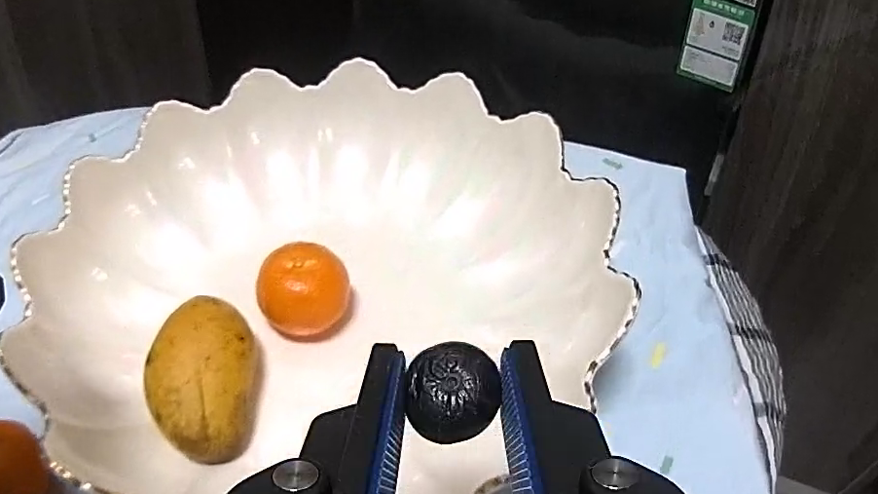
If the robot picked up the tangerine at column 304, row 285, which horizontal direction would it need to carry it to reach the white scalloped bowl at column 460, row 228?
right

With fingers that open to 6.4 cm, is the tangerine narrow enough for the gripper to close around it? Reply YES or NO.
YES

